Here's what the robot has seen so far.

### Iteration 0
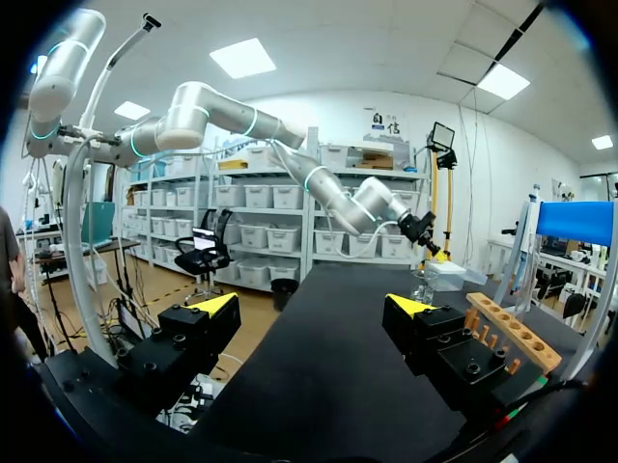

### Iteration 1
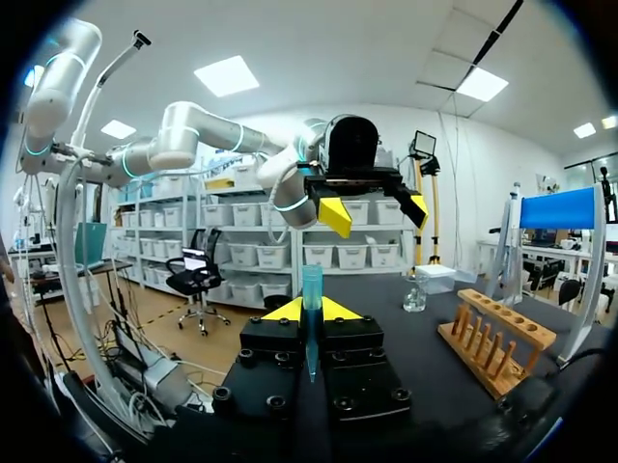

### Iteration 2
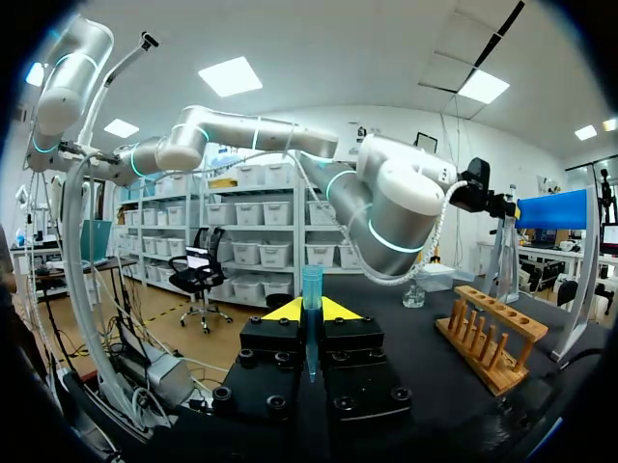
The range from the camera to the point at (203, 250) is 1.66 m.
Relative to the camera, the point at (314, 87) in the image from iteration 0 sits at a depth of 2.28 m.
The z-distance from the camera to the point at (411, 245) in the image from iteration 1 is 2.16 m.
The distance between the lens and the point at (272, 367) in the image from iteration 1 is 0.06 m.
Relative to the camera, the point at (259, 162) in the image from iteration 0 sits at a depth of 2.03 m.
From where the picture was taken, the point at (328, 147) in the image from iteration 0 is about 1.87 m away.
